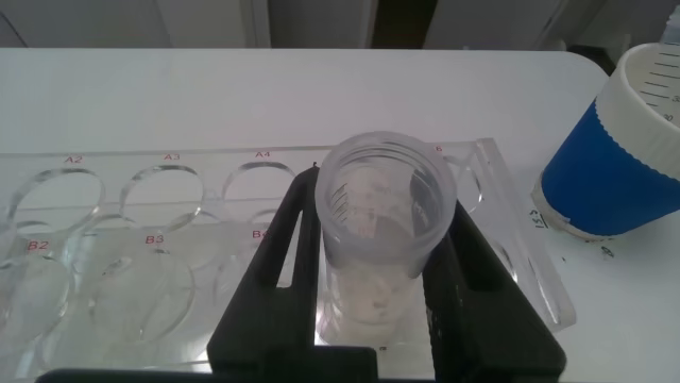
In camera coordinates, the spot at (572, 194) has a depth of 20.5 centimetres.
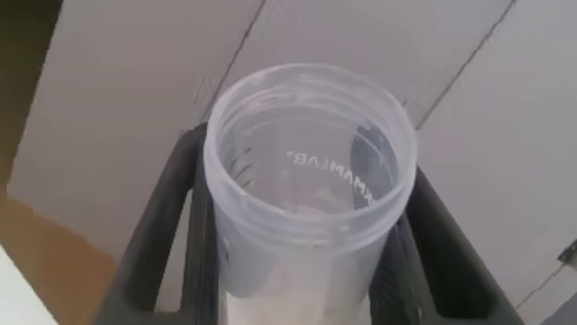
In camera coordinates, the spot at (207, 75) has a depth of 117.3 centimetres.
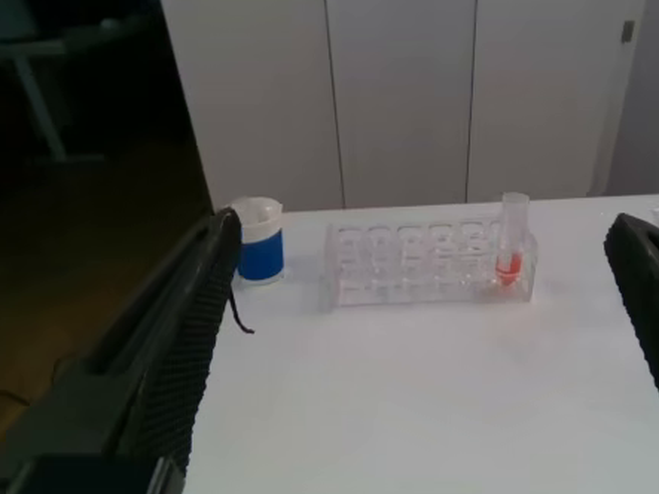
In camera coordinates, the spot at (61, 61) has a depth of 335.4 centimetres.
